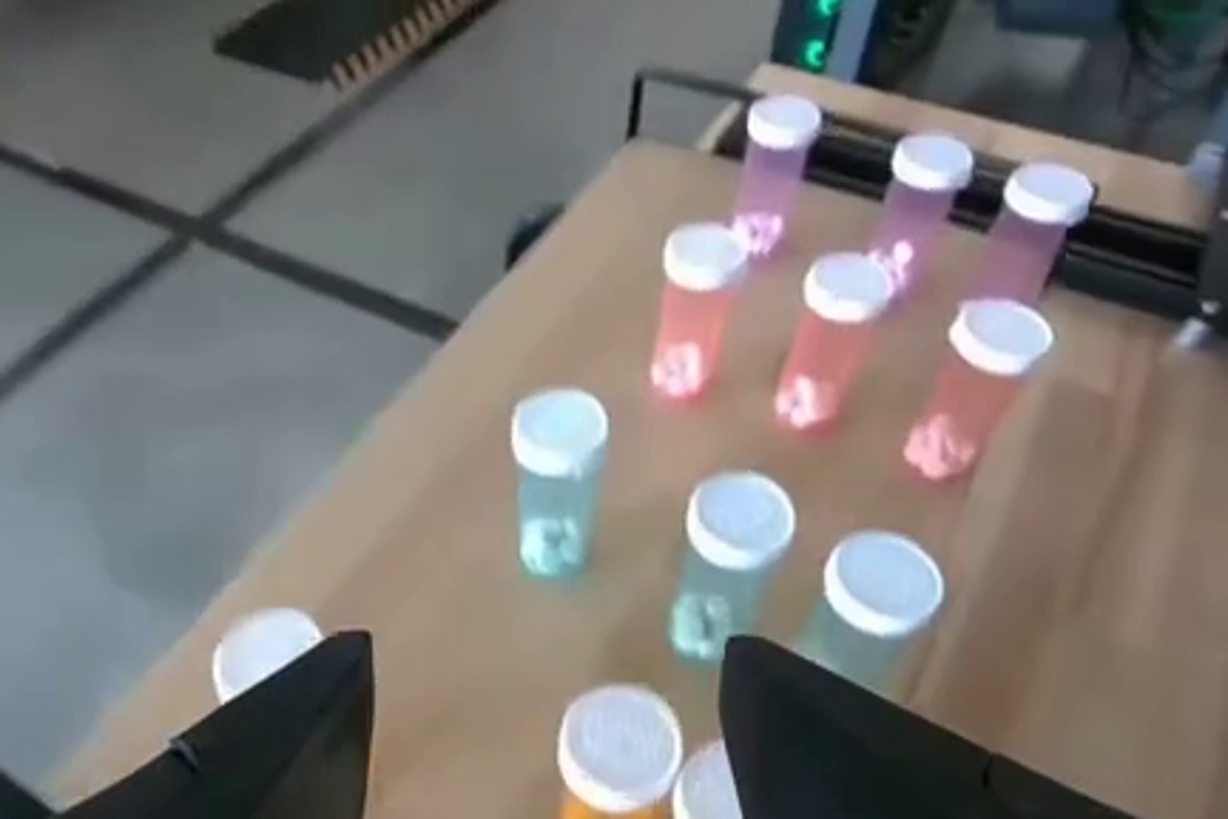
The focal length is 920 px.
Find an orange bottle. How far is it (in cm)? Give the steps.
Location: (618, 737)
Edge pixels: (564, 782), (672, 782)
Span in the image = 672 − 564 = 108 px
True span ≈ 2.3 cm
Depth = focal length × true span ÷ span in the image = 920 × 2.3 ÷ 108 = 19.6 cm
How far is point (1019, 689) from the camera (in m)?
0.429
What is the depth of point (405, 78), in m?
2.446
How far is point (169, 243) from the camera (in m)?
2.037
